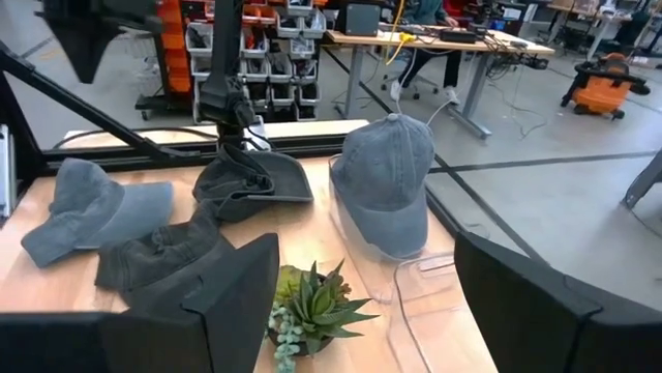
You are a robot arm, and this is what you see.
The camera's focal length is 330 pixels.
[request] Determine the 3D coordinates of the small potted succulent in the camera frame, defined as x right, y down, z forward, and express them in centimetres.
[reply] -2.0, 12.9, 35.6
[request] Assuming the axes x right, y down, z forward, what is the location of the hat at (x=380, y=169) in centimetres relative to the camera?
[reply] 6.7, -2.7, 47.0
